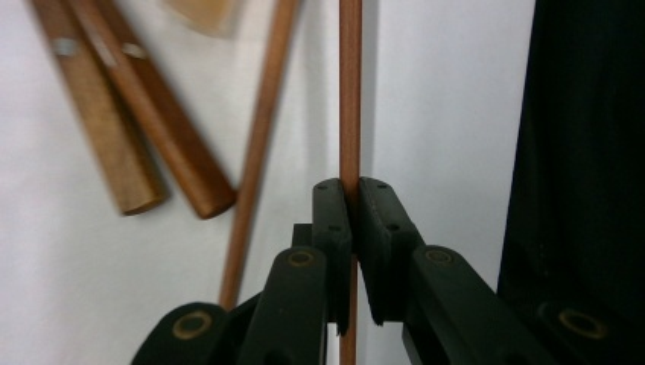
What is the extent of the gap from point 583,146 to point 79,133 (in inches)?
8.79

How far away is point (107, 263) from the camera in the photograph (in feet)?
0.420

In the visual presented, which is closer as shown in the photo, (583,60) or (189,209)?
(189,209)

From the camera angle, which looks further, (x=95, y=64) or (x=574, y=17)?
(x=574, y=17)

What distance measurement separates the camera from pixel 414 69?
0.121 m

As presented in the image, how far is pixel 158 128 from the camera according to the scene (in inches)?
4.32

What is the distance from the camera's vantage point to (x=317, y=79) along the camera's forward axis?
0.400ft

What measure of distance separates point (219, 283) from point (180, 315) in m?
0.075

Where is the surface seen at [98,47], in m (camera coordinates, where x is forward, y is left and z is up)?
(0.111, 0.076, 0.046)

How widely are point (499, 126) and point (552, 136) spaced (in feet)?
0.227

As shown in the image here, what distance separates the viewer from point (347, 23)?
8.4 cm

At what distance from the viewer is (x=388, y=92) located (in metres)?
0.121

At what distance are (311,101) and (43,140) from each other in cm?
10.4

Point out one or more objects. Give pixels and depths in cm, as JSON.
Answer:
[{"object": "sticks", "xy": [350, 92], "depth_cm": 8.8}]

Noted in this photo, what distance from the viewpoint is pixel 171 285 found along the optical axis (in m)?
0.128

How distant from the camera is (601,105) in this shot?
15.1 cm

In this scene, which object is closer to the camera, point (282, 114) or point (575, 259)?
point (282, 114)

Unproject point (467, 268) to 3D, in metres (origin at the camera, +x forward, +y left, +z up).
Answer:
(0.065, -0.029, -0.017)
